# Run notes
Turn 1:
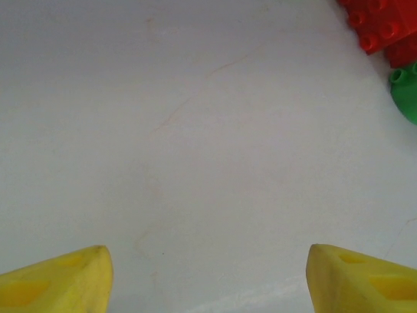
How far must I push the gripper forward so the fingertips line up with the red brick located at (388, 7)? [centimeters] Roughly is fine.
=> roughly 12 cm
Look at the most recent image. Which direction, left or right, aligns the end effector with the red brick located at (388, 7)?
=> right
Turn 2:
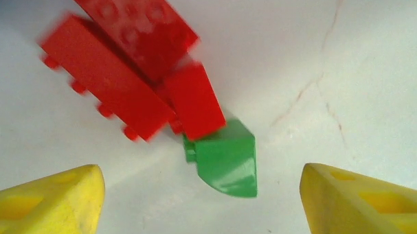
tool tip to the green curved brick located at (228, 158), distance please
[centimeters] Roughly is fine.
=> roughly 4 cm
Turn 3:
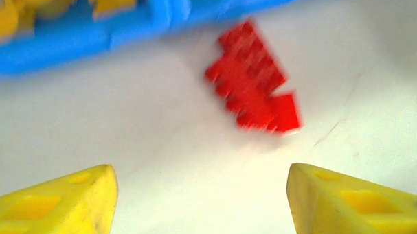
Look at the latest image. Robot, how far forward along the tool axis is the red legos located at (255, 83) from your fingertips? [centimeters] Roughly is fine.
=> roughly 12 cm
